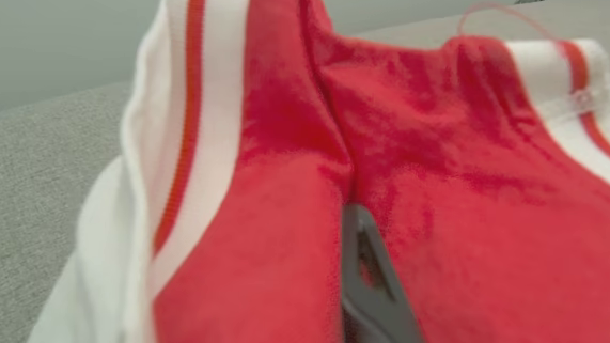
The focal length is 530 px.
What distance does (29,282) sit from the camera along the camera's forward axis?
21.1cm

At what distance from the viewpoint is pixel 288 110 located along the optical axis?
11.8 cm

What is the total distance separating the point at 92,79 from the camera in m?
0.638

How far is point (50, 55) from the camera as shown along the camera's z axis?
594 mm

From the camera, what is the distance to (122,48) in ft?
2.095

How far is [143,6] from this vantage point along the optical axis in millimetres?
625

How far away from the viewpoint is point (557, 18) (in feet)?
1.691

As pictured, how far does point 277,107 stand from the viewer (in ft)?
0.387

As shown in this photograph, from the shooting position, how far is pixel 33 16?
561mm
